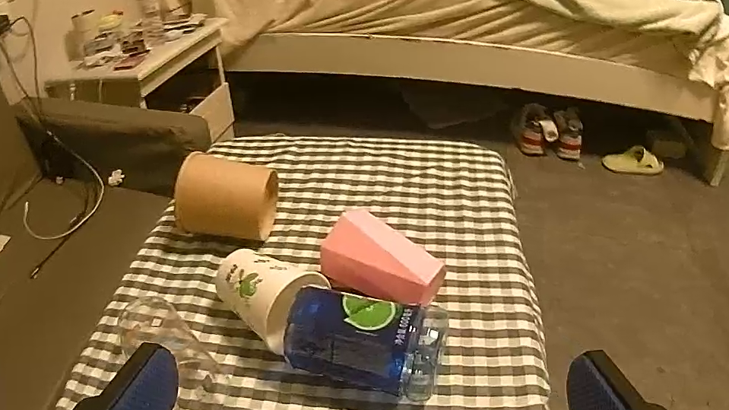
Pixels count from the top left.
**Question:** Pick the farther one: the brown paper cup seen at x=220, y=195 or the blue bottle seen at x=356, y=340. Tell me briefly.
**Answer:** Farther: the brown paper cup

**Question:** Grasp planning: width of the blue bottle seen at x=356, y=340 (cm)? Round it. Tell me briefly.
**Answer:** 6 centimetres, roughly.

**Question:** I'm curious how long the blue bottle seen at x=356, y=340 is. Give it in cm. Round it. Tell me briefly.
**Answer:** 11 centimetres.

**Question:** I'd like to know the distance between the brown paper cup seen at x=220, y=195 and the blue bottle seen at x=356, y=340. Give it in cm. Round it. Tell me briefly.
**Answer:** My estimate is 21 centimetres.

